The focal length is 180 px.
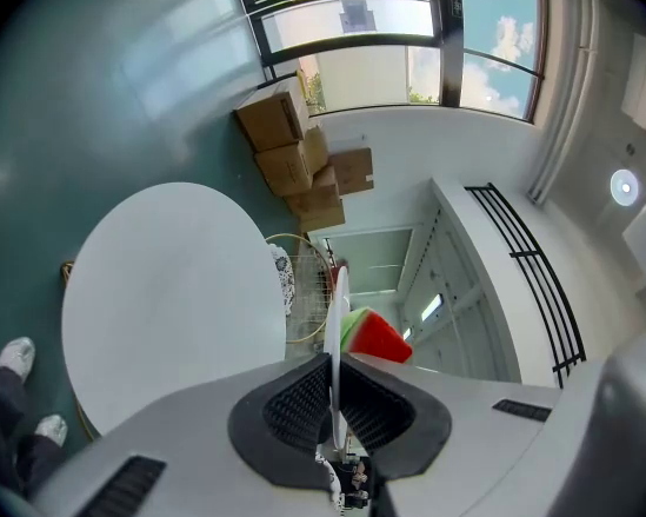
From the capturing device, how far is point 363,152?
2158 mm

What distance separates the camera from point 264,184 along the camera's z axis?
173.8 centimetres

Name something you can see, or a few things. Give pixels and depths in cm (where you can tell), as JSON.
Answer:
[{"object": "watermelon wedge", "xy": [373, 337]}, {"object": "plate", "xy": [338, 304]}, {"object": "table", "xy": [166, 299], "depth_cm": 18.7}]

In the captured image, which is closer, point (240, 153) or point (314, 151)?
point (240, 153)

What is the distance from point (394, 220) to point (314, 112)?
7.679 ft

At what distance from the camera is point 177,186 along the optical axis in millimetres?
214

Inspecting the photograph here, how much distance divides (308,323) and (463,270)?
9.633 feet

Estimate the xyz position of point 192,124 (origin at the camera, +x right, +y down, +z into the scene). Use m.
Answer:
(-0.790, -0.816, 0.799)

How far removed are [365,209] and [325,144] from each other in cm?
151.2

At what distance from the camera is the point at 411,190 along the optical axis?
2.75 meters

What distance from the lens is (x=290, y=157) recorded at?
1559mm

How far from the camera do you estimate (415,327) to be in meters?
4.47

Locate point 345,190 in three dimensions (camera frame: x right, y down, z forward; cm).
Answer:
(33.0, -103.2, 258.3)

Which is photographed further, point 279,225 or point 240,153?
point 279,225

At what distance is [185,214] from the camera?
0.748ft

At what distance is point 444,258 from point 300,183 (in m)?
2.81

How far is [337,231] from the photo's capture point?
3618mm

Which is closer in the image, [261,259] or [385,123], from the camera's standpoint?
[261,259]
